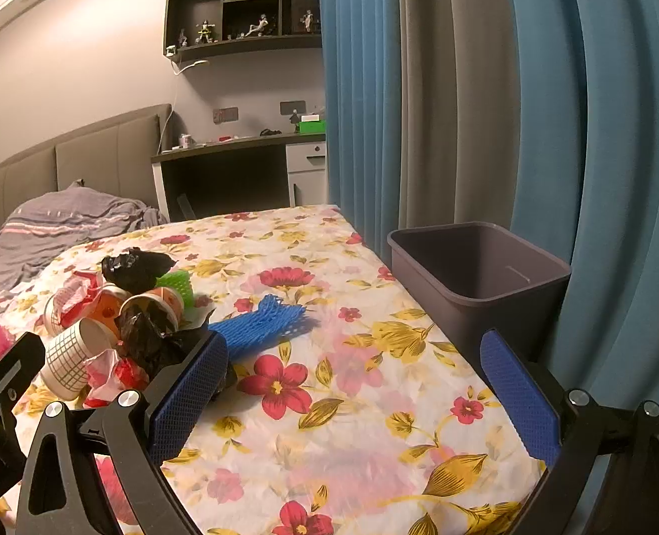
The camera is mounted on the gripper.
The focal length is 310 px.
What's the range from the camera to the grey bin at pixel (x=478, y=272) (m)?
0.562 metres
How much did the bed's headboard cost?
The photo can't tell that.
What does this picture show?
Dark gripper jaws with blue pads reach over a flower-patterned cover with a pile of paper cups and crumpled plastic on it, with an open bin, curtains, a desk and a headboard around it.
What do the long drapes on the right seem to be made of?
Fabric
